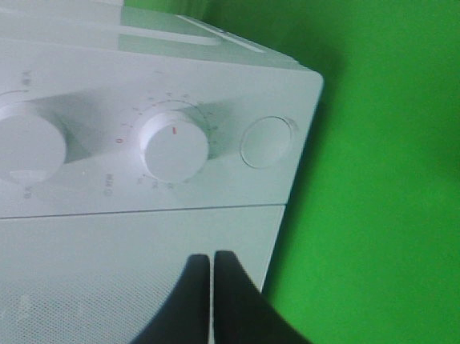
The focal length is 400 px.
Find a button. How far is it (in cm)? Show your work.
Pixel: (268, 142)
Edges: (245, 163), (286, 121)
Apparent size = sqrt((286 - 245)**2 + (163 - 121)**2) = 59 px
Physical size ~ 3.5 cm
Distance from the camera = focal length * physical size / apparent size = 400 * 3.5 / 59 = 23.7 cm
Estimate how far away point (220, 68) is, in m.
0.213
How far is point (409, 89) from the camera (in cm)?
20.2
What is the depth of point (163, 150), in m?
0.208
